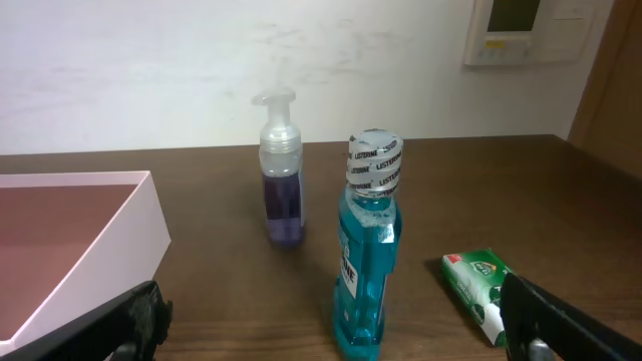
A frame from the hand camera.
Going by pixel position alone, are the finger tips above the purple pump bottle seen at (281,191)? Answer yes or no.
No
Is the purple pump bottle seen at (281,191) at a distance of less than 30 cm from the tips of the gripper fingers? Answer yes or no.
Yes
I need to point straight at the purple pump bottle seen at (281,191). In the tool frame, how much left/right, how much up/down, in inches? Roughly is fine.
2 in left / 3 in down
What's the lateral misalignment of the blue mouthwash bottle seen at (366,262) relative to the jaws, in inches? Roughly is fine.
1 in right
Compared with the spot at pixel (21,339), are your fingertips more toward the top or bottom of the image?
Top
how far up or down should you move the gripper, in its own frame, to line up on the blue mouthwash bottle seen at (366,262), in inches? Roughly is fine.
2 in down
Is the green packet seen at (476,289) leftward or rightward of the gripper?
Right
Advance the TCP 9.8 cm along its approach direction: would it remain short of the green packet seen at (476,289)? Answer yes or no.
Yes
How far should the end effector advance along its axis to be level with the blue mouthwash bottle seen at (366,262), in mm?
86 mm
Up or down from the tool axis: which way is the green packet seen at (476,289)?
Down
